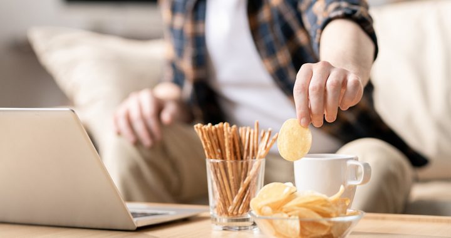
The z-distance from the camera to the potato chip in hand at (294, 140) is 126 cm.
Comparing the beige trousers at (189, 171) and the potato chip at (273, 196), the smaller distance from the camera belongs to the potato chip.
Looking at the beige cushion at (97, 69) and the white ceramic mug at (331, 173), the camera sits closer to the white ceramic mug.
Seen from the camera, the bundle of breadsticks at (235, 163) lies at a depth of 133 cm.
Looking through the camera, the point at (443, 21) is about 243 cm away.
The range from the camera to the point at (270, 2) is 214 cm.
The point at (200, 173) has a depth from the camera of 221 cm.
